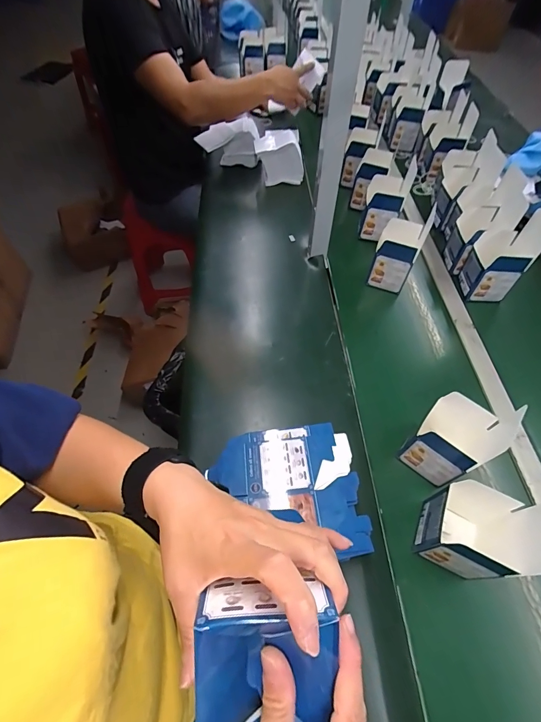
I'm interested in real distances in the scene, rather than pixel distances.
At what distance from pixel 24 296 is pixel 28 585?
1.751 meters

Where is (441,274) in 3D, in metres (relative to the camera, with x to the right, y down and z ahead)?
(0.382, -0.192, 0.775)

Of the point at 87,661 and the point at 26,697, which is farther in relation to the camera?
the point at 87,661

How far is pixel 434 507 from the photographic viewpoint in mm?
480

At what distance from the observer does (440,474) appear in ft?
1.695

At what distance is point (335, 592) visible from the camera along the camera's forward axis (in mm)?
213

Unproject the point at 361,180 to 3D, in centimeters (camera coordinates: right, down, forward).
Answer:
(22.0, -43.2, 84.3)

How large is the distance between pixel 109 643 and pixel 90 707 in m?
0.026

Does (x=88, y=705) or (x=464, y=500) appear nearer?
(x=88, y=705)

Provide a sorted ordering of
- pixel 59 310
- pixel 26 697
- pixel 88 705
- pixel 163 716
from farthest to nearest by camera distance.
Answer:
pixel 59 310 > pixel 163 716 > pixel 88 705 > pixel 26 697

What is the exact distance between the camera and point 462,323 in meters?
0.712

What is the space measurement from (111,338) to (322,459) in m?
1.330

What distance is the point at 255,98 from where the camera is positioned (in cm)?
87.5

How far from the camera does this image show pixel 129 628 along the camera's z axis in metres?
0.265

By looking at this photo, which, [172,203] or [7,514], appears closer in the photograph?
[7,514]

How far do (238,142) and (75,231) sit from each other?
1.129 metres

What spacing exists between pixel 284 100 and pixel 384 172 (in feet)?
1.212

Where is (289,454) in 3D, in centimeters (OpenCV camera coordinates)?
(2.7, 13.6, 50.3)

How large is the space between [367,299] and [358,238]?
17.1 cm

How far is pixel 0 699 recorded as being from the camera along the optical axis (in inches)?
5.86

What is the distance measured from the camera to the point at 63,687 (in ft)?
0.547

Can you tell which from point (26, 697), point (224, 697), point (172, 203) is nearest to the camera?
point (26, 697)

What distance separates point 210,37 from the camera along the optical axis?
163.3 centimetres
